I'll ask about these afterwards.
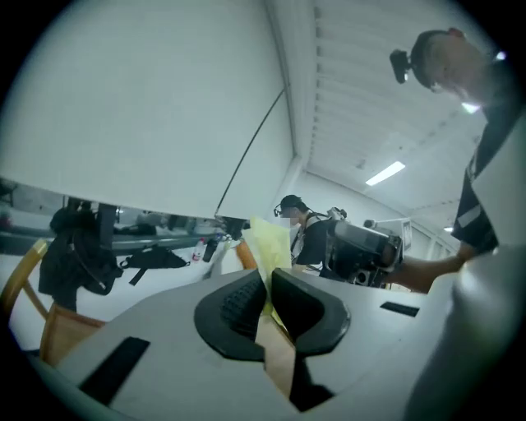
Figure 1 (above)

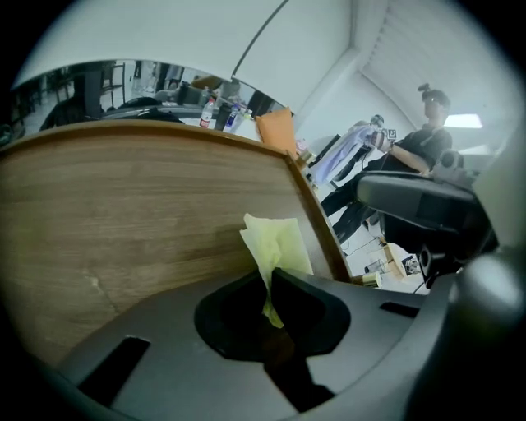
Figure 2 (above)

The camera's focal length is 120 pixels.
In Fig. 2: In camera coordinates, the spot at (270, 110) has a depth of 5ft.
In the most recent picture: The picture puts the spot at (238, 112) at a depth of 3ft.
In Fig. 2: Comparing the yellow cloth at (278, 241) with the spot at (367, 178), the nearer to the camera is the spot at (367, 178).
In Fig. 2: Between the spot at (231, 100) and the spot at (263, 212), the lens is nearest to the spot at (263, 212).
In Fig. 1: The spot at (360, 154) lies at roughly 7ft from the camera.
